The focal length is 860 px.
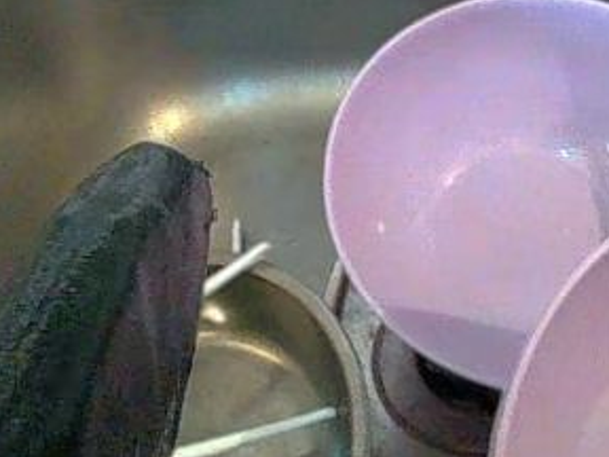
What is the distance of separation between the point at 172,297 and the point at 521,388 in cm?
12.2

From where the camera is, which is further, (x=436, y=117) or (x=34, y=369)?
(x=436, y=117)

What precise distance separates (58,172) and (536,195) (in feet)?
0.665

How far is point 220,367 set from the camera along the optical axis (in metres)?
0.297

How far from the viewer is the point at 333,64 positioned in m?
0.390

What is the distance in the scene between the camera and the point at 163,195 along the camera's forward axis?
0.086 meters

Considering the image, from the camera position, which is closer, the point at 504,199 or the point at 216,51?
the point at 504,199

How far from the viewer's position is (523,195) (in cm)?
29.0

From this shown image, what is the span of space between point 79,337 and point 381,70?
24.6 centimetres

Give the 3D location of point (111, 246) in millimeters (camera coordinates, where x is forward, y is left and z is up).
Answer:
(76, 17, -1)

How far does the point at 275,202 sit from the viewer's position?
1.201 ft

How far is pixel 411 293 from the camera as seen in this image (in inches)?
10.91

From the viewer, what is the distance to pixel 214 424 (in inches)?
11.36

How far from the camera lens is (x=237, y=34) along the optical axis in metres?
0.391

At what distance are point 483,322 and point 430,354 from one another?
0.062 feet

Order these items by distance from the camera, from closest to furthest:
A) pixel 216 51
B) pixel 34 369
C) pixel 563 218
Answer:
pixel 34 369 < pixel 563 218 < pixel 216 51

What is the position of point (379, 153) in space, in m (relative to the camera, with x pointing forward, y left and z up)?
(0.296, -0.027, 0.027)
